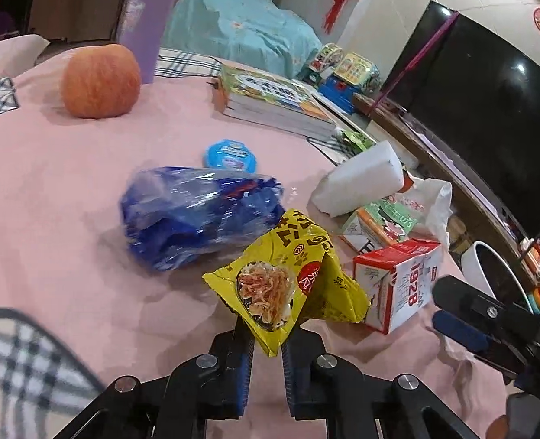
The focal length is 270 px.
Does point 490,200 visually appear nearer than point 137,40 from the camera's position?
No

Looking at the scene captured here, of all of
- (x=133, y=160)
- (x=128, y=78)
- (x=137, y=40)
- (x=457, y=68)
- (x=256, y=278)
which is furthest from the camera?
(x=457, y=68)

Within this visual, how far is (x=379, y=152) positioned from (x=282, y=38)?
160.1 cm

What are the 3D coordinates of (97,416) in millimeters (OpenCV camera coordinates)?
(-47, 52, 46)

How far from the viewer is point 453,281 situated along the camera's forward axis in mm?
119

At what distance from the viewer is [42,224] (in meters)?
0.122

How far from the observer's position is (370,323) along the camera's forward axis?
0.487 ft

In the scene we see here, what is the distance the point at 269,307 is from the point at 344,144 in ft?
1.136

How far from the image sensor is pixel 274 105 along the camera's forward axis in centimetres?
32.4

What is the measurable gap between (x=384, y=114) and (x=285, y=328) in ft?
4.328

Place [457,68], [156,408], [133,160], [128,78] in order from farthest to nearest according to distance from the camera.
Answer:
1. [457,68]
2. [128,78]
3. [133,160]
4. [156,408]

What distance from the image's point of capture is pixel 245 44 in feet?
4.188

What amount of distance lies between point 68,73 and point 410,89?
1439 mm

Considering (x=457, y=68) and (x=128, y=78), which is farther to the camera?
(x=457, y=68)

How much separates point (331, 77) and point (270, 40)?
43.1 cm

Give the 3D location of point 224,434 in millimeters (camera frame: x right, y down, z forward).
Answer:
(-20, 95, 90)

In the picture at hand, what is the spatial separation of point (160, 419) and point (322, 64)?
1.765 metres

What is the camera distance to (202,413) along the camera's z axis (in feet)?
0.189

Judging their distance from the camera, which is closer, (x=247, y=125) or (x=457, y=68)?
(x=247, y=125)

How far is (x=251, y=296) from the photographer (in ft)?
0.316

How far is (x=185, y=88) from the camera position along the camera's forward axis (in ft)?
1.129

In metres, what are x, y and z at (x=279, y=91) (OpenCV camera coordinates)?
(0.015, -0.200, 0.385)

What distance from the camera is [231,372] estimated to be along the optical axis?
0.235ft
